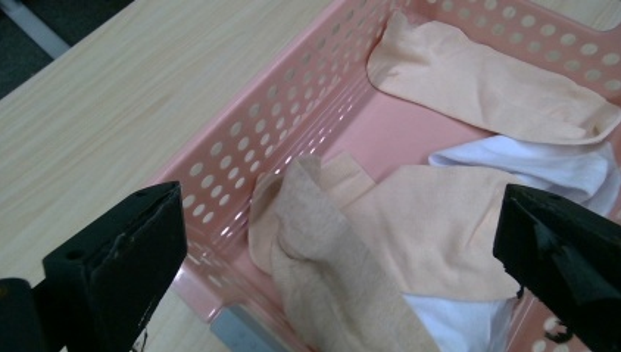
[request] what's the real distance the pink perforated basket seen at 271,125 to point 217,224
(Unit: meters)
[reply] around 0.076 meters
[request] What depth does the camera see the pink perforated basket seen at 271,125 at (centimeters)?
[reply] around 20.4 centimeters
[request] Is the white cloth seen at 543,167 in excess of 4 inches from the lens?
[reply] yep
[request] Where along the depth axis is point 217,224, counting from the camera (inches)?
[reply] around 8.5 inches
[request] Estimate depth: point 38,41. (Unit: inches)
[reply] around 40.5 inches
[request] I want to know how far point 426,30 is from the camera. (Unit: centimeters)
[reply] around 26.4 centimeters
